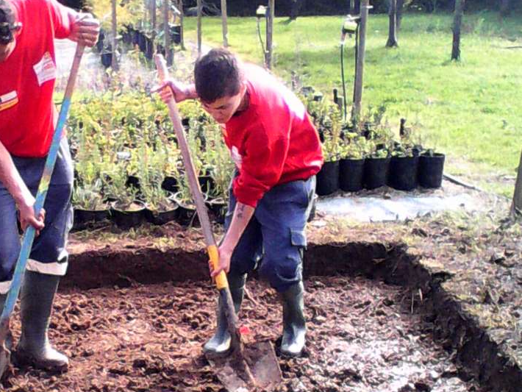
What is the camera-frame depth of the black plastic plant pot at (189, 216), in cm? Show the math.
Opposite edges: (175, 219), (199, 219)
Real size across the line of sight ≈ 15.0 cm
Size in the image = 199 - 175 = 24 px
Focal length ≈ 720 px
Depth = focal length × real size / size in the image = 720 × 15.0 / 24 = 450.0 cm
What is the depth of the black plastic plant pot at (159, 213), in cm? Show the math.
Opposite edges: (145, 215), (176, 212)
Real size across the line of sight ≈ 20.2 cm
Size in the image = √((176 - 145)² + (215 - 212)²) = 31 px
Depth = focal length × real size / size in the image = 720 × 20.2 / 31 = 469.2 cm
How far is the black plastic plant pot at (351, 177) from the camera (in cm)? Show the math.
Opposite edges: (351, 158), (351, 192)
Real size across the line of sight ≈ 25.4 cm
Size in the image = 192 - 158 = 34 px
Depth = focal length × real size / size in the image = 720 × 25.4 / 34 = 537.9 cm
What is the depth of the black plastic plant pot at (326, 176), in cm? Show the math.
Opposite edges: (327, 161), (327, 195)
Real size across the line of sight ≈ 25.8 cm
Size in the image = 195 - 161 = 34 px
Depth = focal length × real size / size in the image = 720 × 25.8 / 34 = 546.4 cm
